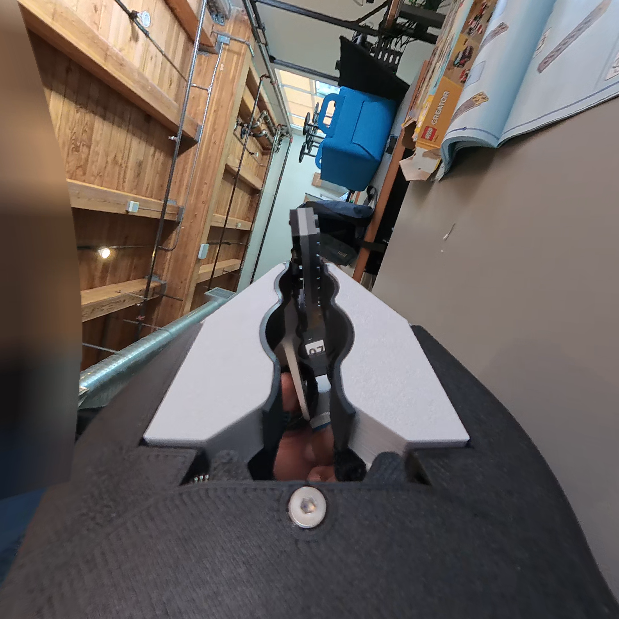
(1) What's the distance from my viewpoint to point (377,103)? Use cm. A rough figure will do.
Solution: Depth: 132 centimetres.
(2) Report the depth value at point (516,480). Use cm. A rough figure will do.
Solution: Approximately 6 centimetres.
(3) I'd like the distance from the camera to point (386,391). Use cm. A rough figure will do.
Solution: 8 centimetres, roughly.
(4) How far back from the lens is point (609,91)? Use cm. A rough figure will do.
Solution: Close to 16 centimetres.
